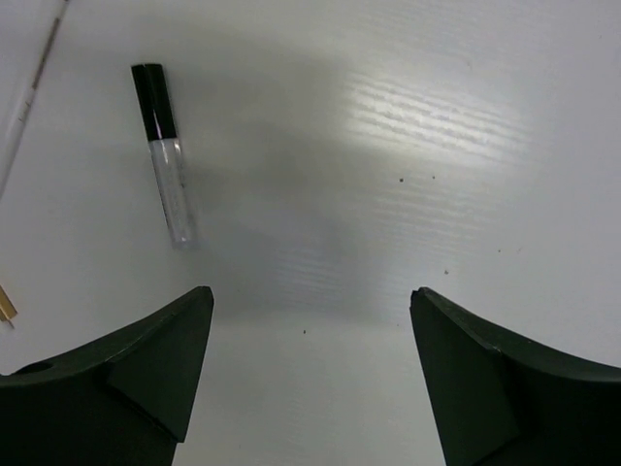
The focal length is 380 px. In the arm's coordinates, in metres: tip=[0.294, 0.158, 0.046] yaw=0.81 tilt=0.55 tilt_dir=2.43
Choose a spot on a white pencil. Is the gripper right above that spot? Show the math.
White pencil: at (16, 120)
Spot straight below the gripper: (314, 242)
Gap right in the image ≈ -0.149 m
Gap up in the image ≈ 0.065 m
Image right, in the arm's axes = (cos(yaw), sin(yaw)) = (cos(0.81), sin(0.81)) = (0.689, 0.724)
Image up, in the arm's axes = (-sin(yaw), cos(yaw)) = (-0.724, 0.689)
Move = gap right * image right + gap up * image up = -0.149 * (0.689, 0.724) + 0.065 * (-0.724, 0.689) = (-0.150, -0.063) m
Target = tip + move = (0.294, 0.158) + (-0.150, -0.063) = (0.144, 0.095) m
Length of the move = sqrt((-0.150)^2 + (-0.063)^2) = 0.163 m
Lined up (within 0.02 m)? 0.163 >= 0.02, so no
